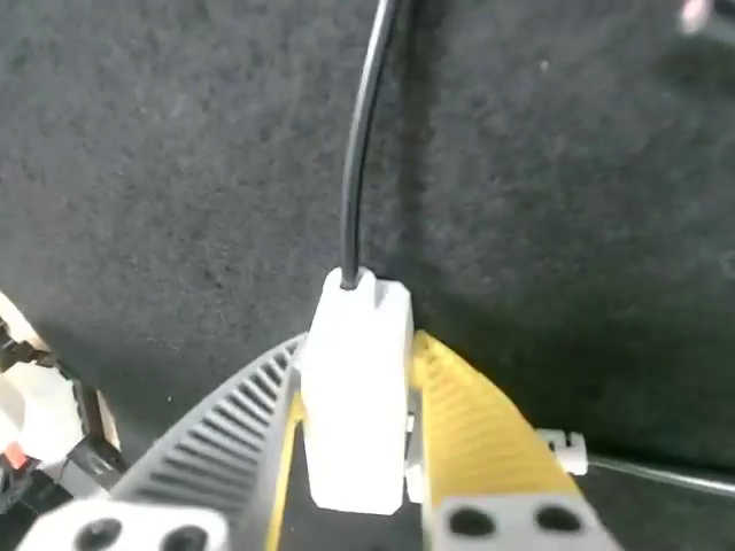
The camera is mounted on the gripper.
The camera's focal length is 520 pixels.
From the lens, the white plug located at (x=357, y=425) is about 109 millimetres away.
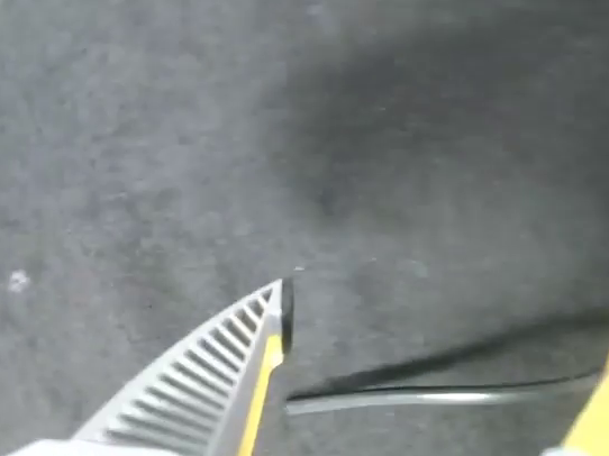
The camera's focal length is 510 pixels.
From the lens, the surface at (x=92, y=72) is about 128 millimetres away.
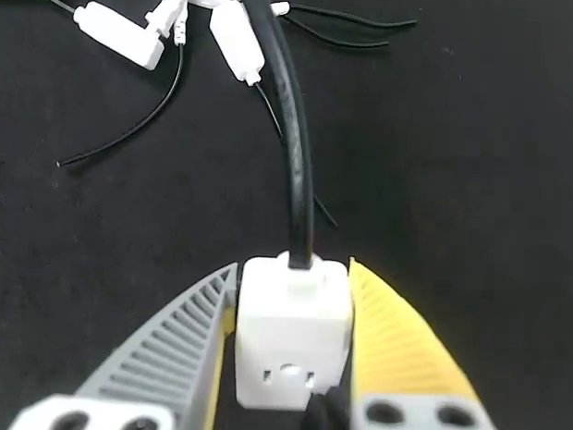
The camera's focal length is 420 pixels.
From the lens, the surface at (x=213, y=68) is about 329 millimetres away.
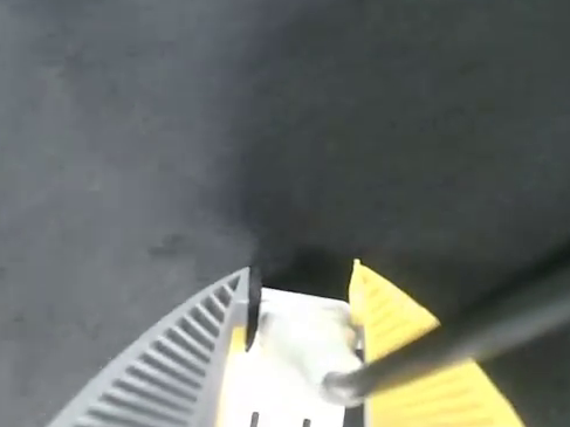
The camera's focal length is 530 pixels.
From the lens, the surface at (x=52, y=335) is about 132 millimetres away.
